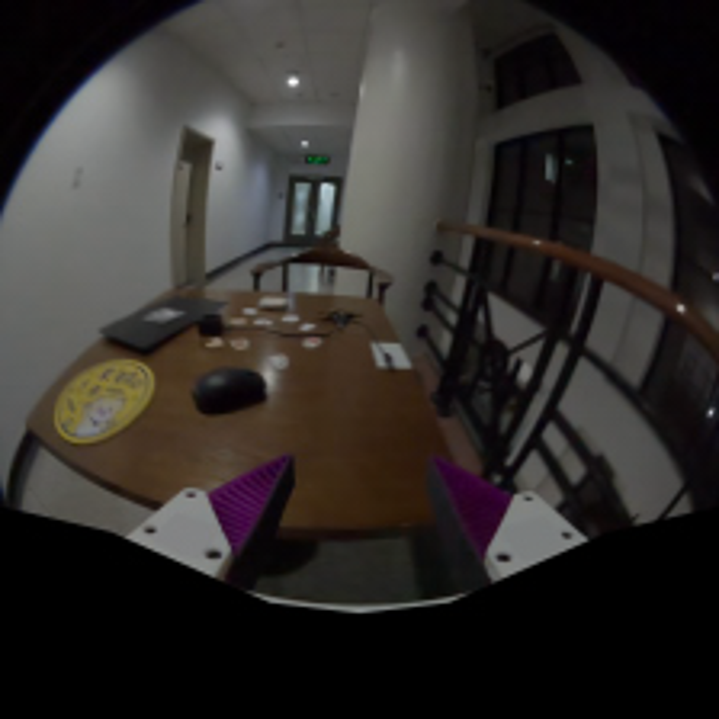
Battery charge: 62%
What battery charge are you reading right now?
My battery charge is at 62%.
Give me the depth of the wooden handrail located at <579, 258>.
1.5 ft
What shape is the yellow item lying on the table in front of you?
Round and flat
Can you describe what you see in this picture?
Between two purple-padded gripper fingers, a brown wooden table holds a black mouse, a yellow disc, a dark flat item and other small things, with a chair, a corridor and a railing beyond.
